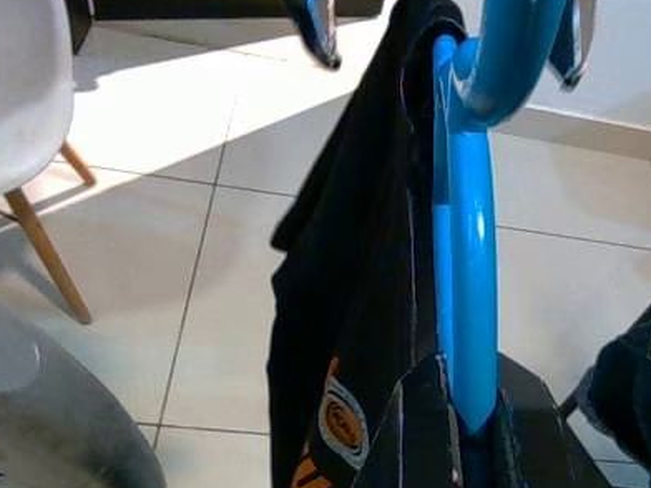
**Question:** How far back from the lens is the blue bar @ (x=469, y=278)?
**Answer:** 8 centimetres.

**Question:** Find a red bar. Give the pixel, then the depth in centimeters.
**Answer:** Not found.

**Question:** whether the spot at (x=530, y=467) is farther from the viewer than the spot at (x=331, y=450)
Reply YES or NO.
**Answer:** NO.

